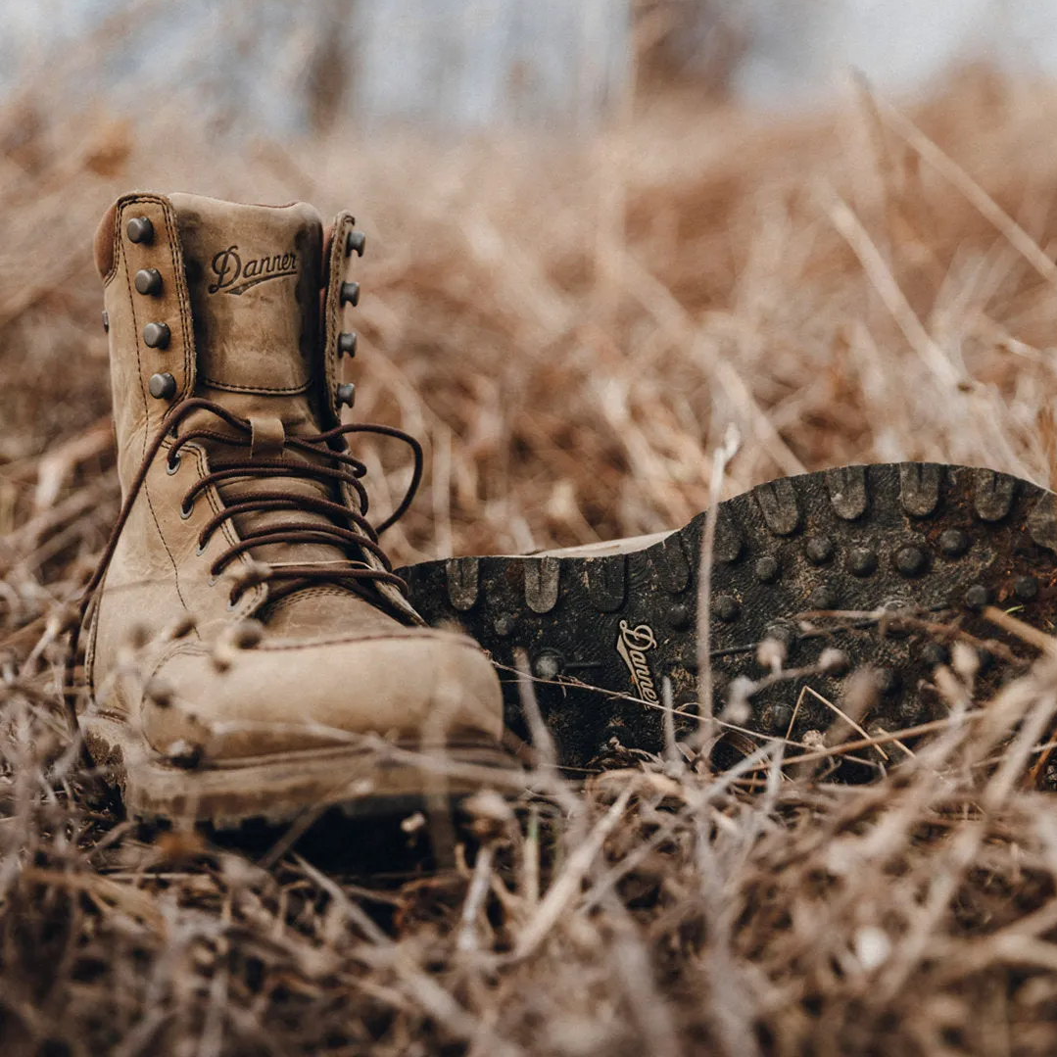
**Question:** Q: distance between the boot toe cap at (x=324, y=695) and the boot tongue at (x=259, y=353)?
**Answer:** Around 16.1 cm.

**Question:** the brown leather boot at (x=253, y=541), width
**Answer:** 11.0 cm

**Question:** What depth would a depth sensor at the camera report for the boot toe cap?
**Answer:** Around 54.3 cm.

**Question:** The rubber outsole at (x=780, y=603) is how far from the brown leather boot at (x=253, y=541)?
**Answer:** approx 19.0 cm

